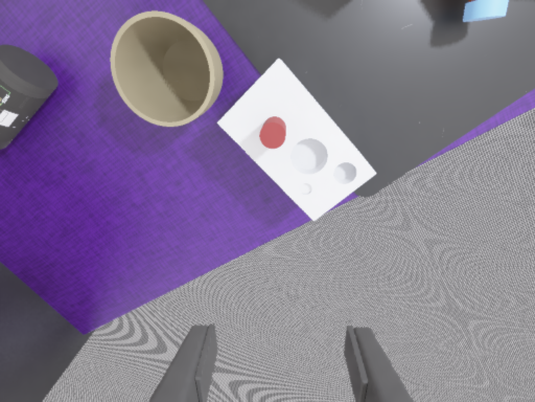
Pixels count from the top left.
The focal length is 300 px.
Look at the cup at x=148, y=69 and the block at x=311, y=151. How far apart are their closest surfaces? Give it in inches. 0.6 inches.
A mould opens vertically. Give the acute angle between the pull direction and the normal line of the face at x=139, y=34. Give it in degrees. 87 degrees.
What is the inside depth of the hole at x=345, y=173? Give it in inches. 0.5 inches.
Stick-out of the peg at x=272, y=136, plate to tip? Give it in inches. 1.2 inches.
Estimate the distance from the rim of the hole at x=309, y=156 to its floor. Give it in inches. 0.6 inches.
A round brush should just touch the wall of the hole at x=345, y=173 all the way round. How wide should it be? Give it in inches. 0.8 inches.
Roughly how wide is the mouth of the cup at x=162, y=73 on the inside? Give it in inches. 3.2 inches.
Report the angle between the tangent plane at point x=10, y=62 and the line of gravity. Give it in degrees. 1 degree.
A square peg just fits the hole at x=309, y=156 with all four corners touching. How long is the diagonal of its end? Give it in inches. 1.3 inches.
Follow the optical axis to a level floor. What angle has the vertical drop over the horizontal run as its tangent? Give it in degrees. 65 degrees.
